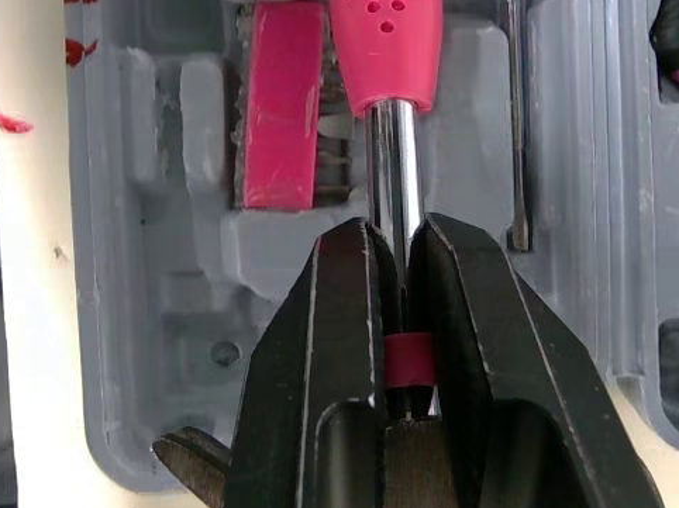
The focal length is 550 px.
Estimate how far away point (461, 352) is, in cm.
6.3
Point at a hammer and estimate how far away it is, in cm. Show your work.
Position in the image: (386, 34)
Edges: (341, 70), (437, 68)
Span in pixels = sqrt((437 - 341)^2 + (70 - 68)^2) = 96 px
True span ≈ 1.8 cm
Distance from the camera = focal length * true span / span in pixels = 550 * 1.8 / 96 = 10.3 cm
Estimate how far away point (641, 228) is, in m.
0.127
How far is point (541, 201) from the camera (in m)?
0.129
